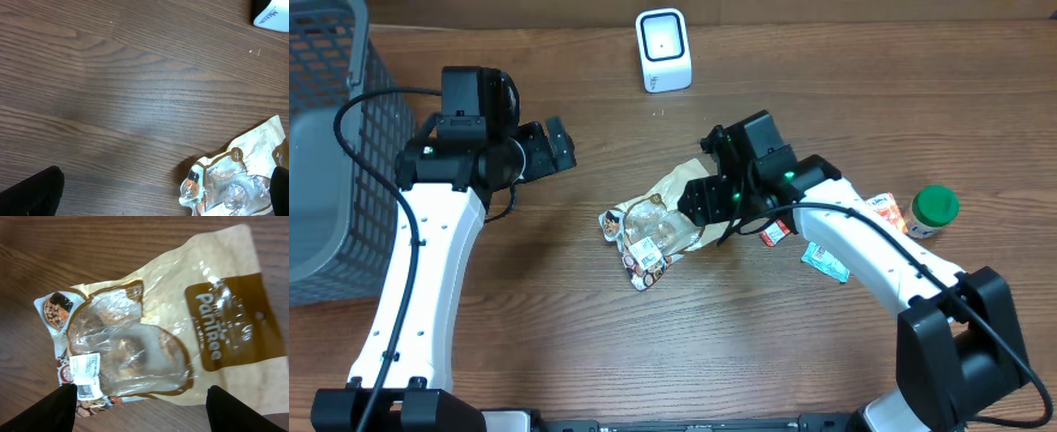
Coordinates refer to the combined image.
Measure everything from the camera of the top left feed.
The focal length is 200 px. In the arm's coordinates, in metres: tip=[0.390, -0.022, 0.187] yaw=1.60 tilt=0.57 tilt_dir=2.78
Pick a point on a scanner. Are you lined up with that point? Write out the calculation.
Scanner: pixel (287, 12)
Going straight down, the gripper lands at: (131, 139)
Offset right in the picture ≈ 0.227 m
Offset up in the picture ≈ 0.195 m
Picture right, in the arm's axes = (cos(yaw), sin(yaw)) = (cos(1.60), sin(1.60)) = (-0.029, 1.000)
Picture up, in the arm's axes = (-sin(yaw), cos(yaw)) = (-1.000, -0.029)
Move = offset right × picture right + offset up × picture up = 0.227 × (-0.029, 1.000) + 0.195 × (-1.000, -0.029) = (-0.202, 0.221) m
Goal = tip + move = (0.390, -0.022) + (-0.202, 0.221) = (0.188, 0.199) m
Distance to move = √((-0.202)² + 0.221²) = 0.299 m
Lined up (within 0.02 m)? 0.299 ≥ 0.02, so no
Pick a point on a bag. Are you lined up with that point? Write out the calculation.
Bag: pixel (242, 179)
Going straight down, the gripper lands at: (131, 139)
Offset right in the picture ≈ 0.167 m
Offset up in the picture ≈ -0.062 m
Picture right, in the arm's axes = (cos(yaw), sin(yaw)) = (cos(1.60), sin(1.60)) = (-0.029, 1.000)
Picture up, in the arm's axes = (-sin(yaw), cos(yaw)) = (-1.000, -0.029)
Move = offset right × picture right + offset up × picture up = 0.167 × (-0.029, 1.000) + (-0.062) × (-1.000, -0.029) = (0.057, 0.169) m
Goal = tip + move = (0.390, -0.022) + (0.057, 0.169) = (0.447, 0.147) m
Distance to move = √(0.057² + 0.169²) = 0.178 m
Lined up (within 0.02 m)? 0.178 ≥ 0.02, so no
